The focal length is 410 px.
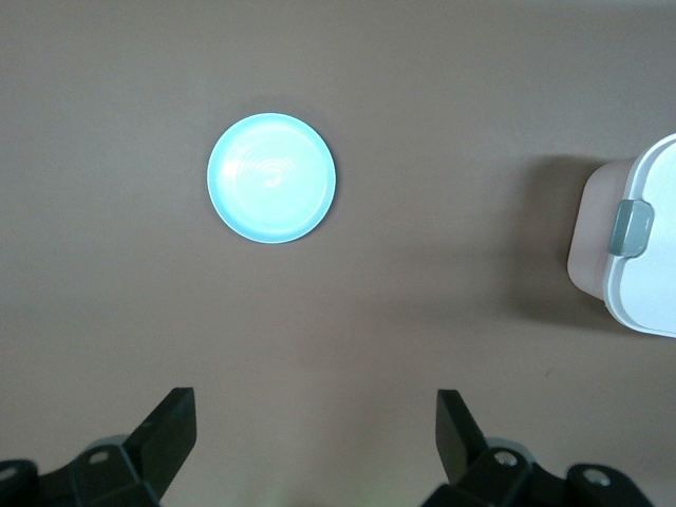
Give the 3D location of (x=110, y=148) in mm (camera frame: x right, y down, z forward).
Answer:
(-341, -162, 600)

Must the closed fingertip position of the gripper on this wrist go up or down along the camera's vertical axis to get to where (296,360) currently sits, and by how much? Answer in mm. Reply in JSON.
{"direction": "down", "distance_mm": 100}

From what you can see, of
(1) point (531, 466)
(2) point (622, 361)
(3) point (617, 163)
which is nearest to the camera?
(1) point (531, 466)

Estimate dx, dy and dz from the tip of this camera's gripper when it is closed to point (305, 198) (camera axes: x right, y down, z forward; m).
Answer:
(-0.042, -0.151, 0.443)

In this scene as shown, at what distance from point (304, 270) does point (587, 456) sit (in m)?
0.563

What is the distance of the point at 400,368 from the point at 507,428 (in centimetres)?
20.7

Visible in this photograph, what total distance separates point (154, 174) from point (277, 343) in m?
0.315

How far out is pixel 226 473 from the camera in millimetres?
675

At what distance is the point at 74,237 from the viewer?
0.618m

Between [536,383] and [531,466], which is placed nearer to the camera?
[531,466]

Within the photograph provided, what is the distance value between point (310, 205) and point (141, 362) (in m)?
0.368

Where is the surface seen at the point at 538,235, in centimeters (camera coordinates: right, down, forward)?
(30.0, -3.5, 62.2)

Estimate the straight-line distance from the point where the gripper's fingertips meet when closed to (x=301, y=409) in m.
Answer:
0.530

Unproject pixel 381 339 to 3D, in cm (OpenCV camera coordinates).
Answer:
(6.4, 12.8, 64.4)

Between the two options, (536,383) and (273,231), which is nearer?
(273,231)

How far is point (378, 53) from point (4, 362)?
74.9 cm

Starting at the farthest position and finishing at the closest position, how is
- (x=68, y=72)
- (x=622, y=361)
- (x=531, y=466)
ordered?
(x=622, y=361), (x=68, y=72), (x=531, y=466)

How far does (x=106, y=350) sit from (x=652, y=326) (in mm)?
764

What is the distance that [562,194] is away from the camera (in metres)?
0.614

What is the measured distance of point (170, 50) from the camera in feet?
1.906

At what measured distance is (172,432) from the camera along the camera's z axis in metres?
0.131

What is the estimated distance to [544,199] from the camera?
2.016ft

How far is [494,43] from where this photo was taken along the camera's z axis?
58.2 centimetres

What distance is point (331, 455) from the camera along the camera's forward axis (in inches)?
26.43

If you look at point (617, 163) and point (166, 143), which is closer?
point (617, 163)

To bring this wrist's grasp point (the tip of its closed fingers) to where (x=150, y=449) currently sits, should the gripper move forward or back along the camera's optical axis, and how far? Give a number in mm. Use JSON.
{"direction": "back", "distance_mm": 48}

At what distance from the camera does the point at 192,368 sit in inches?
25.53
